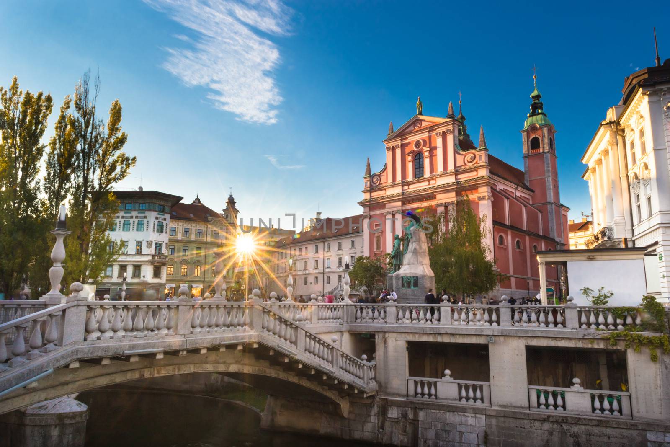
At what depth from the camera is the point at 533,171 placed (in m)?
57.8

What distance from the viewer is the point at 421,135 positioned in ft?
159

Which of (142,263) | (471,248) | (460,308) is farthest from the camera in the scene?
(142,263)

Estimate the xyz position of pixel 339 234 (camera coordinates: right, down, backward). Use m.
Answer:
(0.64, 1.58, -66.50)

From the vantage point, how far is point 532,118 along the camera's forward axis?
59.8 meters

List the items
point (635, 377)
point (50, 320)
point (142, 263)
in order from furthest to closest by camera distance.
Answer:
point (142, 263) → point (635, 377) → point (50, 320)

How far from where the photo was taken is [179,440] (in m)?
18.4

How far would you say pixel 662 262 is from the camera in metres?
25.6

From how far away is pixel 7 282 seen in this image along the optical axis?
17.4m

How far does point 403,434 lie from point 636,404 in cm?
746

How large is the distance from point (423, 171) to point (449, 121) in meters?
5.73

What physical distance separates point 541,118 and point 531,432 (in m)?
53.0

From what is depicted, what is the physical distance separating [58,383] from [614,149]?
37.4 meters

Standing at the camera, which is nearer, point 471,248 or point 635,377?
point 635,377

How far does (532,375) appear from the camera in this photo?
1748cm

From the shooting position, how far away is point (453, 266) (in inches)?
1176

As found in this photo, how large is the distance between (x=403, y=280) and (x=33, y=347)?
48.6 ft

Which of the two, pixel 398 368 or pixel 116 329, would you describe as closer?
pixel 116 329

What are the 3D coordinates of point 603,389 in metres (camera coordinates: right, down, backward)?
(9.75, 6.03, -16.66)

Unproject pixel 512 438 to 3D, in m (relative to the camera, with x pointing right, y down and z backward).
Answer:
(5.77, 7.00, -14.89)

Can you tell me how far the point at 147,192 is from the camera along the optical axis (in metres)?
59.2

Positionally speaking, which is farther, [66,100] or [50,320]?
[66,100]

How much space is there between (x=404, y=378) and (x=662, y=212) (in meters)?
19.6
